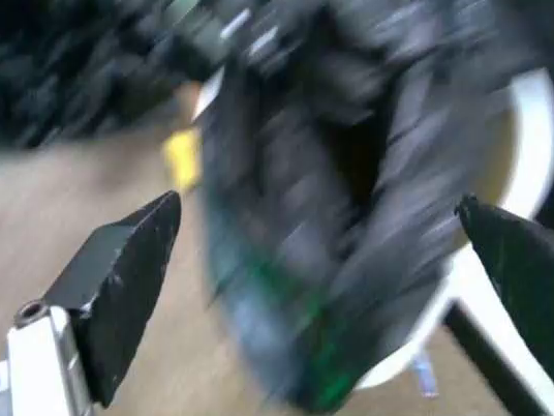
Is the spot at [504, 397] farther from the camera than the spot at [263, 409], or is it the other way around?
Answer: The spot at [504, 397]
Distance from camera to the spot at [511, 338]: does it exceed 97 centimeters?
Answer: No
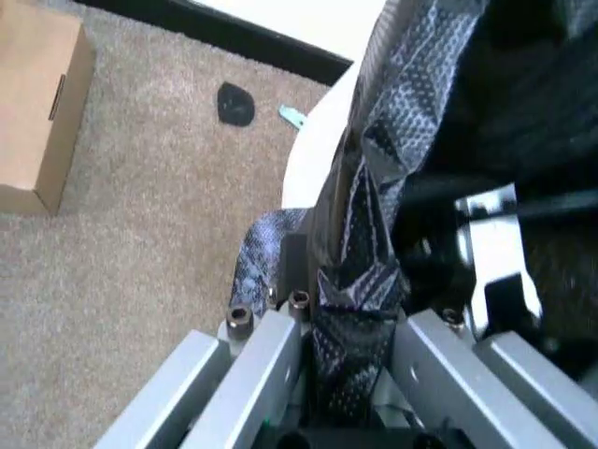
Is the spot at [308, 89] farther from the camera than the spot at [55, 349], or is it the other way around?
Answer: The spot at [308, 89]
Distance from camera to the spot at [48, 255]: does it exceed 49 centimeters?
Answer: No
